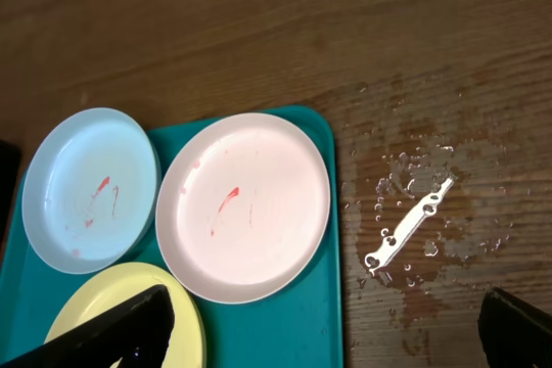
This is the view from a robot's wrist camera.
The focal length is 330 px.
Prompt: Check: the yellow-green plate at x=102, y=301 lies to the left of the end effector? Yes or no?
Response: yes

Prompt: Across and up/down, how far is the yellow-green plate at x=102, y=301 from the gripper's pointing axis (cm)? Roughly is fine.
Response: 24 centimetres left, 19 centimetres down

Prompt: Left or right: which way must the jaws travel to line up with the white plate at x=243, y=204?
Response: left

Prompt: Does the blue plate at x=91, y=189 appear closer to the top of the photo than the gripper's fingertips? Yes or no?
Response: yes

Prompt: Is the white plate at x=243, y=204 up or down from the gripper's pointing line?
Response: down

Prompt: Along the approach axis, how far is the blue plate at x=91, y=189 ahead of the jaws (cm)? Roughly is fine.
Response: 27 centimetres

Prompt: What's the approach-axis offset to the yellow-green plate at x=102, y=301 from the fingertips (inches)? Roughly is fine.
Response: 8 inches

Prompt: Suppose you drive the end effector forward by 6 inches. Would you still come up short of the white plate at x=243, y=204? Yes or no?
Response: yes

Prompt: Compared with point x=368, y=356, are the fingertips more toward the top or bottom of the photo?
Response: top

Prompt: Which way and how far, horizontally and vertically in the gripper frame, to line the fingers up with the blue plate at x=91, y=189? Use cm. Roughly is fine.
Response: 28 centimetres left, 10 centimetres down

